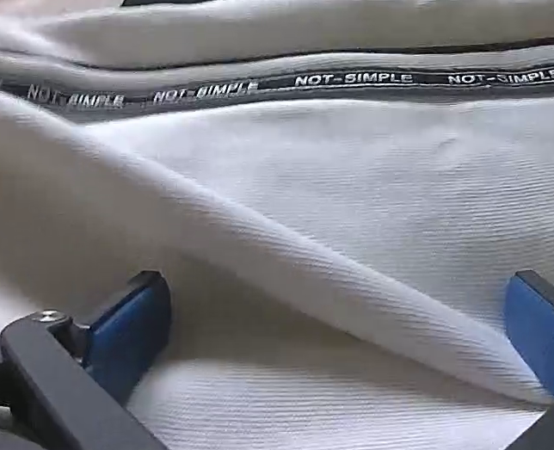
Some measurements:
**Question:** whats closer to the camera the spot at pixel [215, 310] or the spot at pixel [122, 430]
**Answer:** spot at pixel [122, 430]

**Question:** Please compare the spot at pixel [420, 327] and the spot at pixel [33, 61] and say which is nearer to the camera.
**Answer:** spot at pixel [420, 327]

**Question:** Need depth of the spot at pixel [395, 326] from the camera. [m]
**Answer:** 0.142

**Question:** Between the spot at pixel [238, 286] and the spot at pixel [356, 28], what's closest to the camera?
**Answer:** spot at pixel [238, 286]

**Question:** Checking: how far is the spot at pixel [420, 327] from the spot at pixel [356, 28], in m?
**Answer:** 0.145

